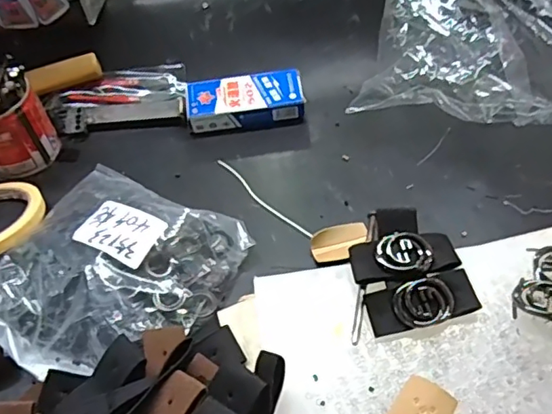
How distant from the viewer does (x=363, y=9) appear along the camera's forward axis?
0.521 m

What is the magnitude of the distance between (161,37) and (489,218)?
0.337 meters

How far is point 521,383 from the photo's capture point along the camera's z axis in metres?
0.286

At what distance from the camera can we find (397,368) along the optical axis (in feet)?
0.969

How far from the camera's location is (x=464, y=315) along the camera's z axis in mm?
310

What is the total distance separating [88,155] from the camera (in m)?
0.489

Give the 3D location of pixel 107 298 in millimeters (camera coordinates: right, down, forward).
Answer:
(-109, 59, 350)

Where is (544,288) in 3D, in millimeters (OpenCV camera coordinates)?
(155, 47, 312)

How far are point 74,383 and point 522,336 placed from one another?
260 millimetres

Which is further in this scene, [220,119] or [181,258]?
[220,119]

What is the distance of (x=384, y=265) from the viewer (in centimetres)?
32.2

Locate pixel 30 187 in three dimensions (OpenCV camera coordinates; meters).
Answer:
(-0.203, -0.016, 0.448)

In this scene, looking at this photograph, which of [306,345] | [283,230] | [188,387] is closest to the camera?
[188,387]

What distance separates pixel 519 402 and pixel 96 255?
268 millimetres

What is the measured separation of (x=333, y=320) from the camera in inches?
12.39

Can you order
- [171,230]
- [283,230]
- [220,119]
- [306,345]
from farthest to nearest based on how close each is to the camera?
[220,119]
[283,230]
[171,230]
[306,345]

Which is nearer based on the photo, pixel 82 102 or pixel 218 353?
pixel 218 353

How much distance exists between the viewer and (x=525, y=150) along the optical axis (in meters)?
0.449

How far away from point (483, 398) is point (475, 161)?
0.221 meters

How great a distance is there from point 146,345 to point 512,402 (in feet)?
0.663

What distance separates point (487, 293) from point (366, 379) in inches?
3.57

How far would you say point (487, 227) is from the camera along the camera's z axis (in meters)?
0.407

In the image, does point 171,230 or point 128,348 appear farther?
point 171,230
